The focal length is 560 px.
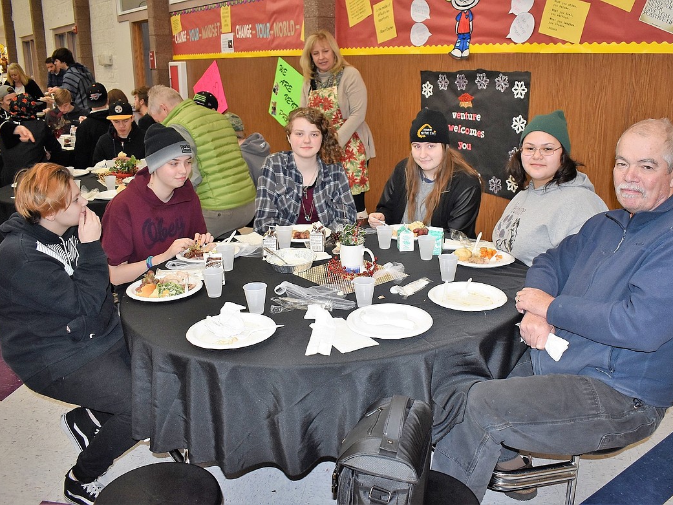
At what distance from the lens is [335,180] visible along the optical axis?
11.1 feet

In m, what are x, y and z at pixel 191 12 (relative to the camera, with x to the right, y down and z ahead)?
(-2.16, -3.58, 8.41)

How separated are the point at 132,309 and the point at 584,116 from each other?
3.06 m

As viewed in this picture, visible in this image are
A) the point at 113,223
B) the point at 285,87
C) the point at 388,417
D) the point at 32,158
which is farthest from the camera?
the point at 285,87

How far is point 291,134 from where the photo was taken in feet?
10.7

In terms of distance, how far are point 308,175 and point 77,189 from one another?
144cm

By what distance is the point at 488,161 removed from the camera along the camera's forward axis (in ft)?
14.8

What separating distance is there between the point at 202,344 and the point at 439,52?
149 inches

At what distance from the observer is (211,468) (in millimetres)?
2559

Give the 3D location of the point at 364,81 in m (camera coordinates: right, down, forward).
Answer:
(0.29, -1.73, 5.66)

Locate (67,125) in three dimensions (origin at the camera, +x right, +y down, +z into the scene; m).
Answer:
(-3.38, -1.60, 7.12)

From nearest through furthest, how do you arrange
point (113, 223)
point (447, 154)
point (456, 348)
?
point (456, 348) < point (113, 223) < point (447, 154)

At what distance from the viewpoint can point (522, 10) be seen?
395 cm

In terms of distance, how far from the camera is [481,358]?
5.95 feet

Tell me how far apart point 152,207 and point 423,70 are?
3.07m

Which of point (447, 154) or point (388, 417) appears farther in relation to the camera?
point (447, 154)

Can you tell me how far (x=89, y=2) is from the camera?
11675 millimetres

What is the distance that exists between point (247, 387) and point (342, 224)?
1.54 metres

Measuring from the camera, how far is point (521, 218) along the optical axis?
2.64 m

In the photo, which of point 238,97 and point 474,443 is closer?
point 474,443

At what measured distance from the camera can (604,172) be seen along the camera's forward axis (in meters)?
3.59

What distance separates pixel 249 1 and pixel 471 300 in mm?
6233

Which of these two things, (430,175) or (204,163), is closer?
(430,175)
